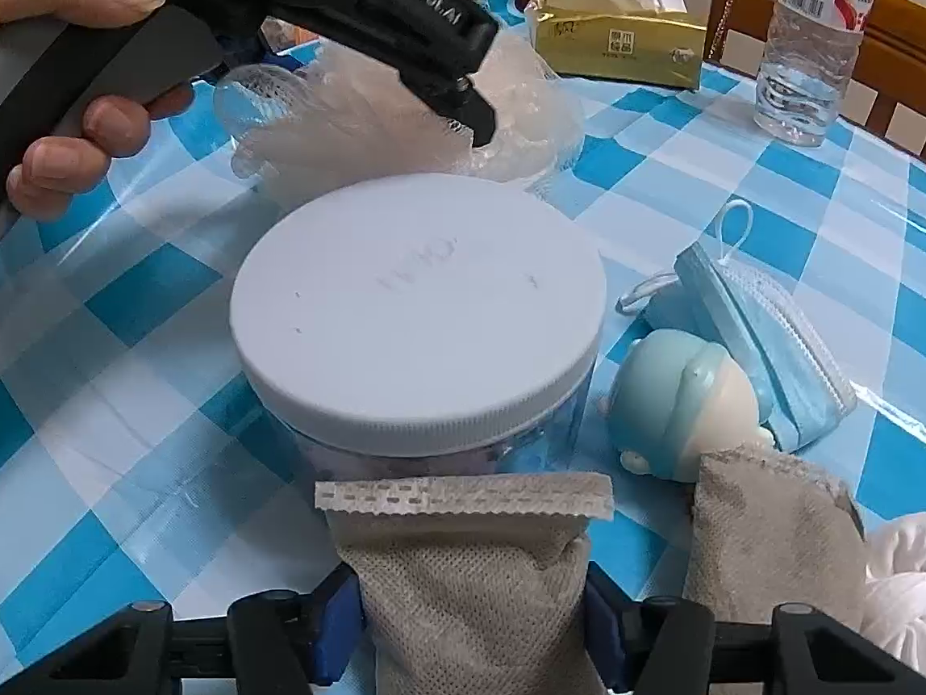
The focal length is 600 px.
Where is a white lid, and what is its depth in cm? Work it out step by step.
Pixel: (418, 309)
Endpoints: (232, 331), (606, 300)
Apparent size = √((606 − 232)² + (331 − 300)²) = 375 px
True size ≈ 9.0 cm
Distance = focal length × true size ÷ apparent size = 600 × 9.0 ÷ 375 = 14.4 cm
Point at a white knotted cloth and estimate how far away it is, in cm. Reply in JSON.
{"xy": [913, 596], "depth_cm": 13.7}
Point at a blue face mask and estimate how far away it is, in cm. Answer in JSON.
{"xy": [761, 329], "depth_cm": 19.5}
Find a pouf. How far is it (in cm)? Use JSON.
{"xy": [527, 99], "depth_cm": 21.0}
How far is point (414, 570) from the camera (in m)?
0.136
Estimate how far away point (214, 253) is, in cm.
26.2
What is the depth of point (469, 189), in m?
0.168
